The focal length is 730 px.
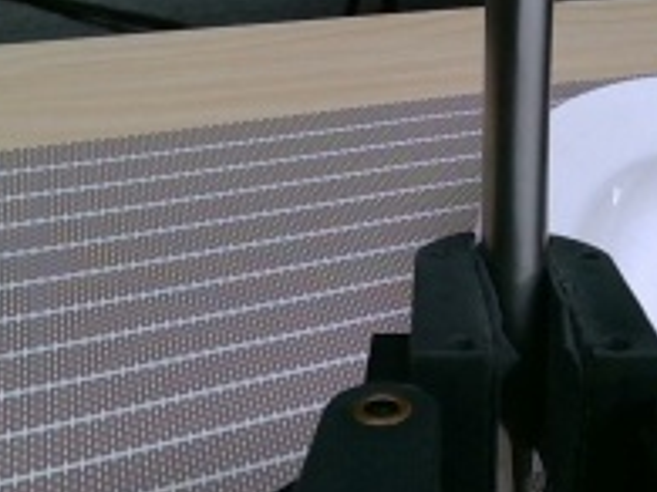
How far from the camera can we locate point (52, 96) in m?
0.30

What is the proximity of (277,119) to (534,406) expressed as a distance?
0.21 meters

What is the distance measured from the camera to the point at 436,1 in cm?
153.6

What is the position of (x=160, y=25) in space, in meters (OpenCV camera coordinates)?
(-0.311, -0.417, 1.464)

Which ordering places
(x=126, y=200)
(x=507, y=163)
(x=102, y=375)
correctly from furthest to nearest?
(x=126, y=200), (x=102, y=375), (x=507, y=163)

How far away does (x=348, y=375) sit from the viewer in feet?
0.69

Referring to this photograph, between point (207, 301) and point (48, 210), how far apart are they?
0.215ft

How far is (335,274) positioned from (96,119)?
0.376 ft

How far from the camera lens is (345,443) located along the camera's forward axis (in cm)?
6.6

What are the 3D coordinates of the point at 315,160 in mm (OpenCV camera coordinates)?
(-4, -31, 274)

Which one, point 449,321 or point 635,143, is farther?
point 635,143

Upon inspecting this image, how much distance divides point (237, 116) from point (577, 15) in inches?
7.17

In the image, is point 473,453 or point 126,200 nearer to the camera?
point 473,453

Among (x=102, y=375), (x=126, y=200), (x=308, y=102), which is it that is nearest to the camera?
(x=102, y=375)

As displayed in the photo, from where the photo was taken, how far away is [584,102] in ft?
0.80

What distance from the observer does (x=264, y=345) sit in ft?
0.72

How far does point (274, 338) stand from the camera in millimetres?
220

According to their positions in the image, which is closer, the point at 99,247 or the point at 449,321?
the point at 449,321

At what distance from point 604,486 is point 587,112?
19.0 cm

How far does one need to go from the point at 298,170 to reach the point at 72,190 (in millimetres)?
75

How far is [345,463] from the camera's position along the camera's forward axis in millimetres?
63

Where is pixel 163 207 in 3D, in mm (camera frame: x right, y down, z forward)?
(-54, -13, 256)

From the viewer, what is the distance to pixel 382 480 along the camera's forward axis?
0.200 feet
